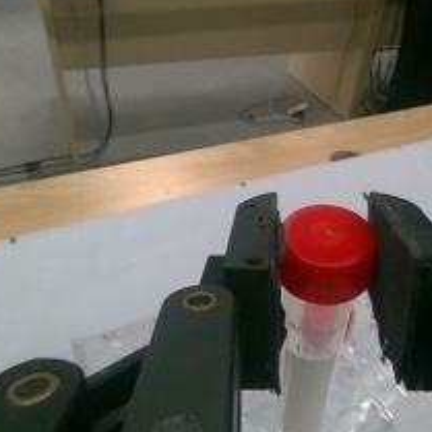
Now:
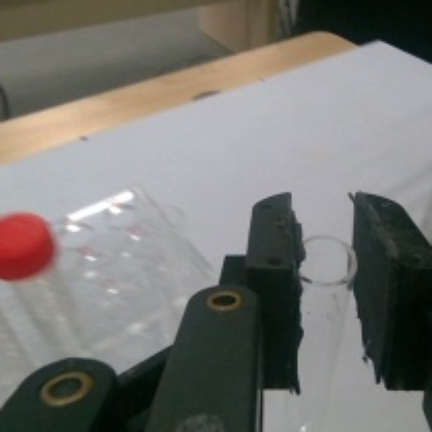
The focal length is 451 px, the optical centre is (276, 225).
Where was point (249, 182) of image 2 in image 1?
hidden
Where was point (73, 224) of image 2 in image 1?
hidden
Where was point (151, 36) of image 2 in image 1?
[243, 73]
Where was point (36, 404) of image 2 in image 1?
on the gripper
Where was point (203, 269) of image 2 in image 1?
hidden
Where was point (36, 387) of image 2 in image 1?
on the gripper
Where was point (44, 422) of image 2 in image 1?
on the gripper
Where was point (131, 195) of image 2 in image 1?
hidden
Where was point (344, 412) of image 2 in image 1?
out of view
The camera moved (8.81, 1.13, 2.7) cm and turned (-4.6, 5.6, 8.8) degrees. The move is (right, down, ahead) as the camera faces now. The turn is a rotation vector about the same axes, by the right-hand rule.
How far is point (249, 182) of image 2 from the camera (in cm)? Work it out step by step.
Same point in image 1: hidden, so can't triangulate
Estimated depth ≈ 36.6 cm
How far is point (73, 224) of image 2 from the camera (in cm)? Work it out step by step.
Same point in image 1: hidden, so can't triangulate
Estimated depth ≈ 22.3 cm
